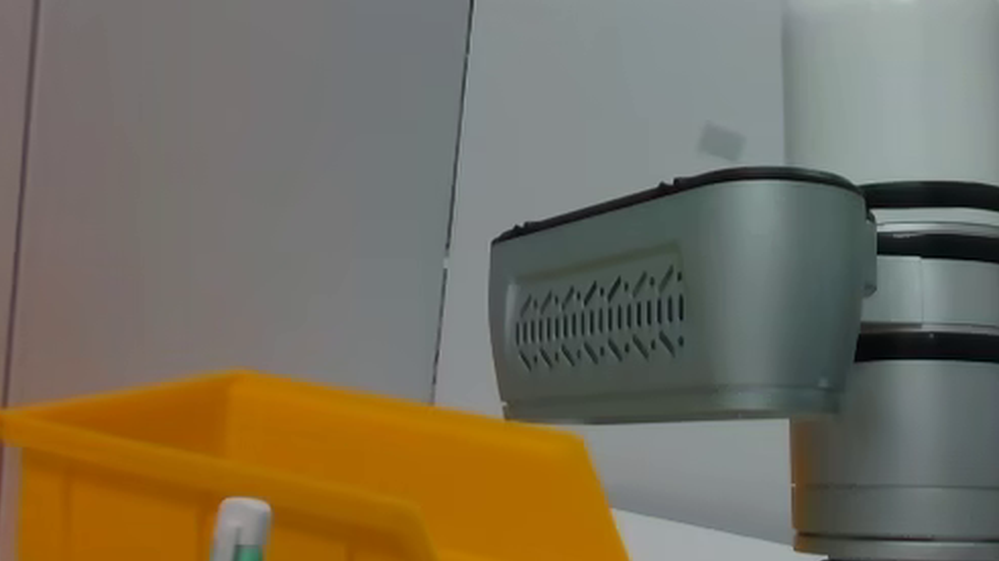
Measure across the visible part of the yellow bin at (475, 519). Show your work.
Physical size ≈ 23.3 cm
Edge pixels: (19, 539), (619, 539)
Apparent size = 619 - 19 = 600 px
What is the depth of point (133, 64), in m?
0.601
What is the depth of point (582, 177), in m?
0.895
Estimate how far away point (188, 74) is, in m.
0.639
